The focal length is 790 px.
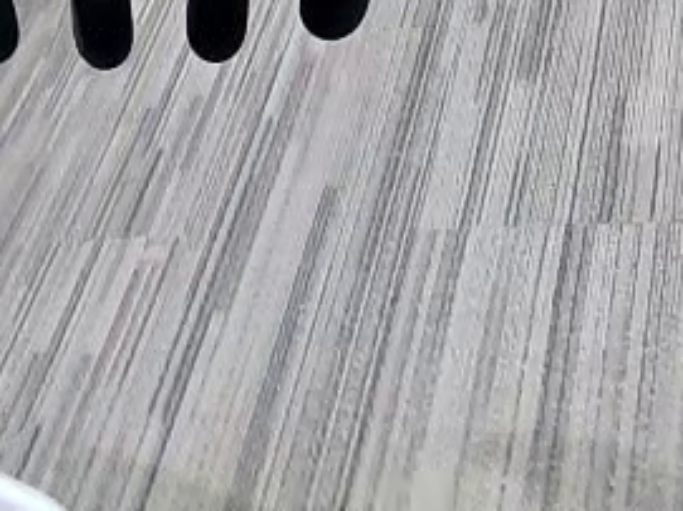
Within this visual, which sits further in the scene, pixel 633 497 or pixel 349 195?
pixel 349 195

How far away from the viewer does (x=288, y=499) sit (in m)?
0.647

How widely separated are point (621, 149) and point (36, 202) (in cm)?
71.3

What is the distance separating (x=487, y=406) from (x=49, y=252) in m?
0.586

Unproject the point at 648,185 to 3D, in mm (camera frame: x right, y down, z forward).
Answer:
(221, -55, 649)

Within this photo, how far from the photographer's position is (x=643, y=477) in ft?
1.822

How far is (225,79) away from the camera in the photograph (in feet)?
3.118

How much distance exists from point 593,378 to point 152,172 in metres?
0.545

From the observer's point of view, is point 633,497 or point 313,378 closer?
point 633,497

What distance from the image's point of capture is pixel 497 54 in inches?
30.69

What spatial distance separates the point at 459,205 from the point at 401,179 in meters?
0.067

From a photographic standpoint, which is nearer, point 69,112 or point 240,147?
point 240,147

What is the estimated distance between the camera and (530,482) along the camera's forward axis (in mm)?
579

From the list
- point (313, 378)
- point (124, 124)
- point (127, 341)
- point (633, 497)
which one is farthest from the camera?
point (124, 124)

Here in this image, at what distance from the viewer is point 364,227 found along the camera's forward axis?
0.748 meters

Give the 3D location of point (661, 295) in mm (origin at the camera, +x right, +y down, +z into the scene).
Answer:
(211, 25, 605)

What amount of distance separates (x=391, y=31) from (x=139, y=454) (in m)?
0.504

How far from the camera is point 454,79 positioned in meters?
0.788

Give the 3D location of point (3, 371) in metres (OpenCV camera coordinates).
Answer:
(-0.393, 0.139, 0.891)

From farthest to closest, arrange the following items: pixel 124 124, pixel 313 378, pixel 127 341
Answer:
pixel 124 124, pixel 127 341, pixel 313 378

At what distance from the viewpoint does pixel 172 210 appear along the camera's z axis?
88.6 cm

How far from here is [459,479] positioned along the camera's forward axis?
1.962 feet

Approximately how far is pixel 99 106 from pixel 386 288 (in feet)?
1.855
